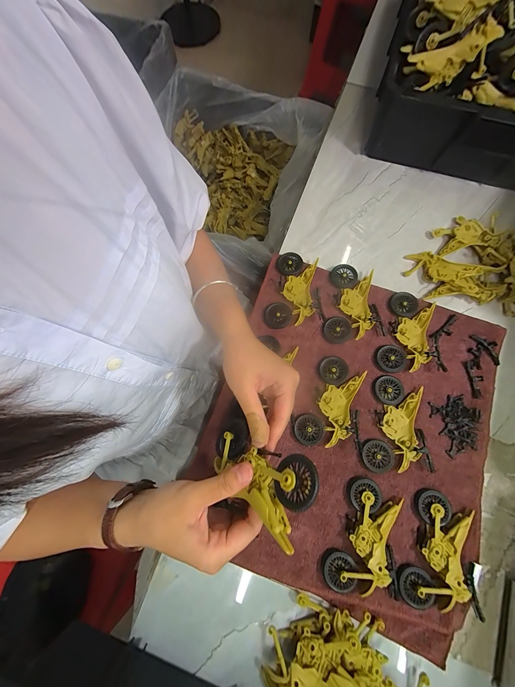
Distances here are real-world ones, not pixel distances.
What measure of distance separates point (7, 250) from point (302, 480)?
0.27 metres

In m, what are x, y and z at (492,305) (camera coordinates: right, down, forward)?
(0.341, -0.055, 0.359)

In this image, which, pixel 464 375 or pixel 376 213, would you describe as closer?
pixel 464 375

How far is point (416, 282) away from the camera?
372 millimetres

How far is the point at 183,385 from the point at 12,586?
0.60 meters

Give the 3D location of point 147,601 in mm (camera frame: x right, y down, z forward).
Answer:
(-125, 293, 281)

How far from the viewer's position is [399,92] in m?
0.32

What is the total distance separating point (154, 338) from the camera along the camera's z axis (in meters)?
0.23

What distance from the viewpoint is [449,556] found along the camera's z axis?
26.8 centimetres

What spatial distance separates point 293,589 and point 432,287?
17.11 inches

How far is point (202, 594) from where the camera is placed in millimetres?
282

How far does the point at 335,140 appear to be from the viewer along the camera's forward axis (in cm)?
43.4

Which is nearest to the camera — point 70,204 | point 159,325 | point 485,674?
point 70,204

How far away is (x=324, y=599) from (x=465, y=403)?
28.8cm

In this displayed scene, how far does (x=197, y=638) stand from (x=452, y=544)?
300mm

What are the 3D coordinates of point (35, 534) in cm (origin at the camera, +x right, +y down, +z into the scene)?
(-20.4, 17.6, 22.8)

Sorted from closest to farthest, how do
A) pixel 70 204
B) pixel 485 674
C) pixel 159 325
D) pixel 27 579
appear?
pixel 70 204, pixel 159 325, pixel 485 674, pixel 27 579

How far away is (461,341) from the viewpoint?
341 millimetres

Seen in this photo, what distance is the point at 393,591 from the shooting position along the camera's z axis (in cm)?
27.0

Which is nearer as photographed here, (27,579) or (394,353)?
(394,353)

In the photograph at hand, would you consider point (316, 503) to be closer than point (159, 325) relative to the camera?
No

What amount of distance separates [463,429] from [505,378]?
10.0 centimetres

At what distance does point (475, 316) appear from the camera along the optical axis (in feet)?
1.16
